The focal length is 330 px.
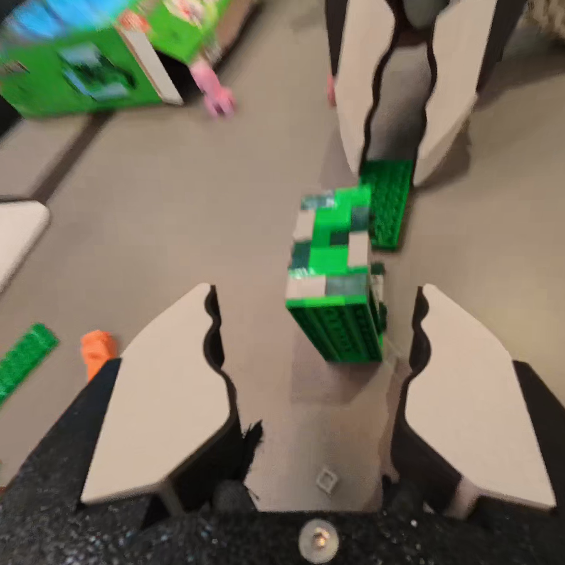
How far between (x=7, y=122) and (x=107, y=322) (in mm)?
3112

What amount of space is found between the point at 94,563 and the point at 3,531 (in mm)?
18

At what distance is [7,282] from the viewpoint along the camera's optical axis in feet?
1.091

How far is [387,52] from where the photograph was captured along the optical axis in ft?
0.620

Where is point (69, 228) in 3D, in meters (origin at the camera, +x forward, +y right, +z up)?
(0.345, -0.196, 0.048)

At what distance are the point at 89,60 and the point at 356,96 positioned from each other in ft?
1.114

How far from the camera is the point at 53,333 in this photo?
27.4cm

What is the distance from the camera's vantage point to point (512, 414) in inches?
2.62

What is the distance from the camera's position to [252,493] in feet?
0.516

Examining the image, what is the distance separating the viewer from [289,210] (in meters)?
0.253

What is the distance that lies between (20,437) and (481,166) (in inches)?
13.68

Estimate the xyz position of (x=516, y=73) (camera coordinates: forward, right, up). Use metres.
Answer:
(0.243, 0.175, 0.153)

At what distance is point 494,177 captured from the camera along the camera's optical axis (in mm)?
202

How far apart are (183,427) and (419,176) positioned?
19.9 cm

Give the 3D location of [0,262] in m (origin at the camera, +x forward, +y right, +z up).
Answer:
(0.347, -0.259, 0.015)

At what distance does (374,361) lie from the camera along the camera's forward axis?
16.8 centimetres

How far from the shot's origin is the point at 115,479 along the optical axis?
2.43 inches

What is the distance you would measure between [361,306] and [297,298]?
0.081 feet
